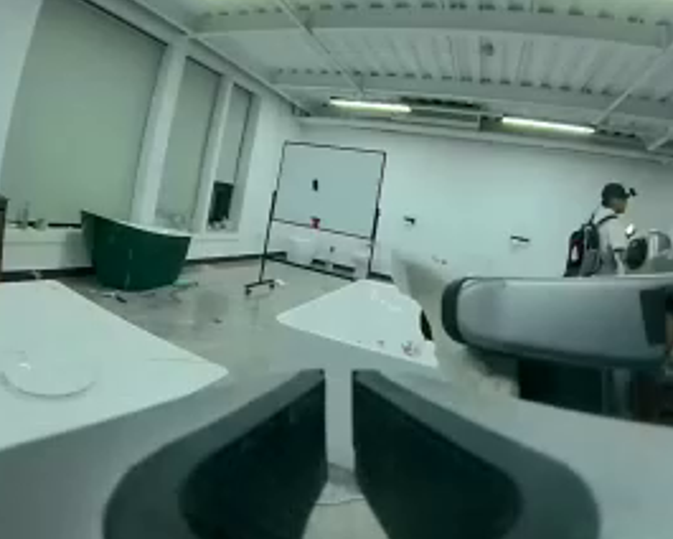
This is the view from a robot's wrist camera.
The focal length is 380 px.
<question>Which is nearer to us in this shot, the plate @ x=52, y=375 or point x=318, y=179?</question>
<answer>The plate @ x=52, y=375.</answer>
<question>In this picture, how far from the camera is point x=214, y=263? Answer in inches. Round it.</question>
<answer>Around 199 in.</answer>
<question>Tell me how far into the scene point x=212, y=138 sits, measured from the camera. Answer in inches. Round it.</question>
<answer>Around 180 in.</answer>
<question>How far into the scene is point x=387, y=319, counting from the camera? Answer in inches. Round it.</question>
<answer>Around 103 in.</answer>
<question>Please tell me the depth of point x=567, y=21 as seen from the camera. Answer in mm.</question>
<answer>Around 2334 mm.</answer>
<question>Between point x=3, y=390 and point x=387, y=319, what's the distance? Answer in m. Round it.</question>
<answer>Around 2.28 m.</answer>
